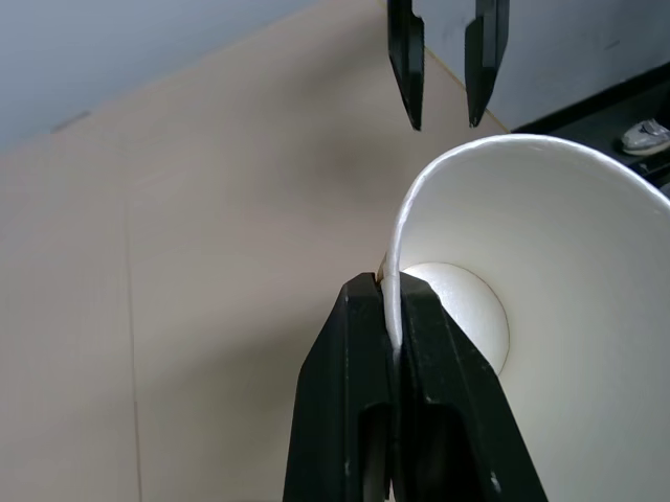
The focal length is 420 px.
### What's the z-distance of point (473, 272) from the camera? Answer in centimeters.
Close to 14.6 centimeters.

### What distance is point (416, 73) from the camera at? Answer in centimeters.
Its depth is about 19.6 centimeters.

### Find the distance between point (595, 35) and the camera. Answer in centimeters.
93.6 centimeters from the camera.

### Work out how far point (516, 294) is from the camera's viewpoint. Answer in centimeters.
Looks like 13.8 centimeters.

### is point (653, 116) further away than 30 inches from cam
yes

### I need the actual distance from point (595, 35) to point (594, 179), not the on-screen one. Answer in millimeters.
approx 1118 millimeters

